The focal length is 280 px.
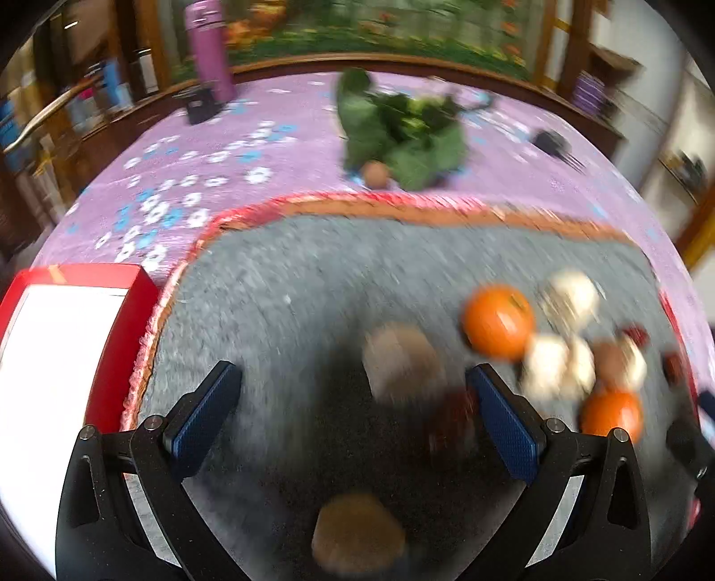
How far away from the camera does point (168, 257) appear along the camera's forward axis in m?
0.16

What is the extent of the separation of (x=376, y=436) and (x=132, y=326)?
0.428 feet

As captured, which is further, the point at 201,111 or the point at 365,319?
the point at 201,111

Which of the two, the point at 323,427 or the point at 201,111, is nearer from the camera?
the point at 323,427

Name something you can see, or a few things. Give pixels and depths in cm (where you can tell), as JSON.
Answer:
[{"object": "brown round fruit", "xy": [610, 359]}, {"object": "red date", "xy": [452, 424], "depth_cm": 9.0}, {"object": "purple flowered cloth", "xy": [201, 178], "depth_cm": 21.7}, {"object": "grey felt mat", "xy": [312, 277], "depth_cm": 13.7}, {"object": "brown chunk", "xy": [357, 532]}, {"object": "purple bottle", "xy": [207, 45]}]

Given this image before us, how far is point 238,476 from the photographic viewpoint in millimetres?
85

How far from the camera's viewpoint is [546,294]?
0.416 ft

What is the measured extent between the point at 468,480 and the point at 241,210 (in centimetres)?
19.6

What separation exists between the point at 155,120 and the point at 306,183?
55.37 inches

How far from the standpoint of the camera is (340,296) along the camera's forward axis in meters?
0.13

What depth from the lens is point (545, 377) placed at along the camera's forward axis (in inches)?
3.60

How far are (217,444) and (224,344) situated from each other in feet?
0.15

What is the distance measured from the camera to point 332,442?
0.316 ft

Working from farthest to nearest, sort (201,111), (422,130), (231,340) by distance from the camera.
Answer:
(201,111)
(422,130)
(231,340)

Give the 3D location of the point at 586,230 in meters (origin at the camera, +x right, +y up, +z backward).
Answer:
(0.190, 0.050, -0.161)

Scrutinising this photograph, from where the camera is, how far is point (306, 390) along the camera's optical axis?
0.355 feet

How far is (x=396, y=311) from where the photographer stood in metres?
0.13

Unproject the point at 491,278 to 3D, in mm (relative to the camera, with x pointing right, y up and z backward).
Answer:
(77, 8, -141)
